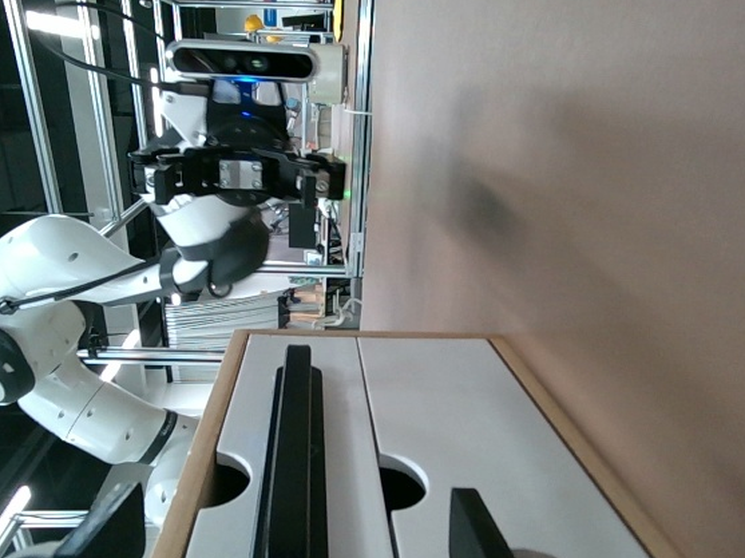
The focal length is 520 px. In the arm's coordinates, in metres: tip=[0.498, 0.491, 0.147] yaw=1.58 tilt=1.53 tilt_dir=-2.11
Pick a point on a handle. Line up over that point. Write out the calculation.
Handle: at (292, 494)
Going straight down, the gripper lands at: (727, 490)
Offset right in the image ≈ -0.022 m
Offset up in the image ≈ 0.003 m
Image right, in the arm's axes = (cos(yaw), sin(yaw)) = (cos(1.58), sin(1.58)) = (-0.009, 1.000)
Image up, in the arm's axes = (-sin(yaw), cos(yaw)) = (-1.000, -0.009)
Move = offset right × image right + offset up × image up = -0.022 × (-0.009, 1.000) + 0.003 × (-1.000, -0.009) = (-0.003, -0.022) m
New position = tip + move = (0.498, 0.491) + (-0.003, -0.022) = (0.495, 0.469) m
Distance to move = √((-0.003)² + (-0.022)²) = 0.022 m
Already lined up (within 0.02 m)? 0.022 ≥ 0.02, so no
